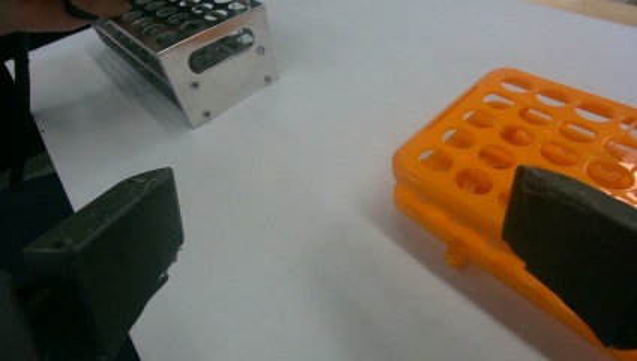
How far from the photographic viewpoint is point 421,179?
0.556 feet

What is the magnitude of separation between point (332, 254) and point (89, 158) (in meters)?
0.238

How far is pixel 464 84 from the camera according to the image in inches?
11.53

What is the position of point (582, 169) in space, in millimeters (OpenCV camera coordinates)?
(131, -5, 161)

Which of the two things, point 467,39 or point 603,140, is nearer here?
point 603,140

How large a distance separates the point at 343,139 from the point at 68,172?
23.8cm

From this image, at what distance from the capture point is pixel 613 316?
0.202 feet

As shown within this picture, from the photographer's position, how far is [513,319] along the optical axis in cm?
16.5

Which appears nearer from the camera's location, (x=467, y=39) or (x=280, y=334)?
(x=280, y=334)

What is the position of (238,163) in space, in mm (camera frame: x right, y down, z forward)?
(-64, -14, 262)

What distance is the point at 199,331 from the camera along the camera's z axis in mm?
180

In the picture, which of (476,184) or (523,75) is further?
(523,75)

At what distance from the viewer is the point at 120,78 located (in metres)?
0.370

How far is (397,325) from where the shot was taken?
0.170 metres

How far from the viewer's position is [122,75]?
1.223ft

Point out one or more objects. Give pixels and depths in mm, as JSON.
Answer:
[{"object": "orange rack", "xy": [526, 151], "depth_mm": 173}]

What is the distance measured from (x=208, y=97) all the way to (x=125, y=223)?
0.799ft
